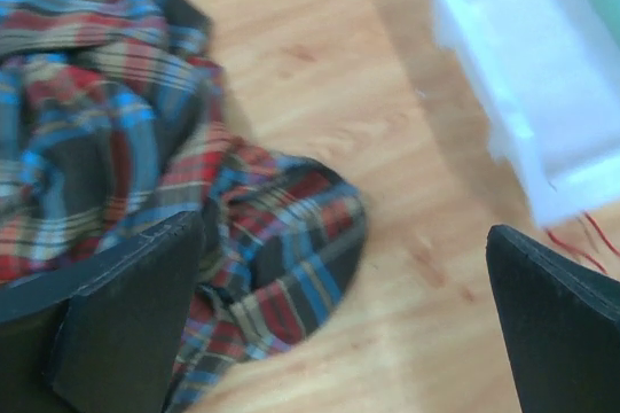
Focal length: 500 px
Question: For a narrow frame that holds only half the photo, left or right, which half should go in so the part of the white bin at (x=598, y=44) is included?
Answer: right

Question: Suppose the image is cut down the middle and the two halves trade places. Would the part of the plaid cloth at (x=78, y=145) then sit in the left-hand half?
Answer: no

